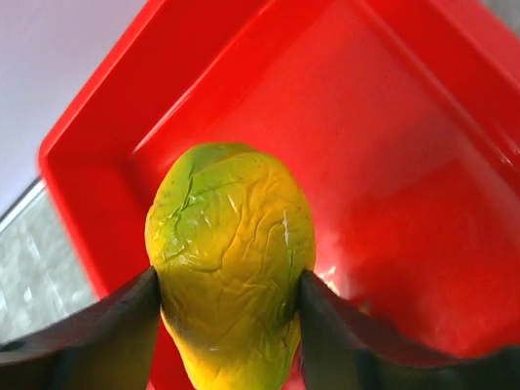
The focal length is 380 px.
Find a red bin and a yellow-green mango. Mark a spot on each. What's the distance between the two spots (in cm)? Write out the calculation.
Red bin: pixel (429, 146), depth ≈ 24.8 cm
Yellow-green mango: pixel (230, 224), depth ≈ 12.5 cm
Gap across the image ≈ 13.7 cm
Depth gap = 24.8 - 12.5 = 12.3 cm
Straight-line distance = √(gap across the image² + depth gap²) = √(13.7² + 12.3²) = 18.4 cm
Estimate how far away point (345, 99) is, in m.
0.28
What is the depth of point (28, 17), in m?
0.26
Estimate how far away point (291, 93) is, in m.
0.29
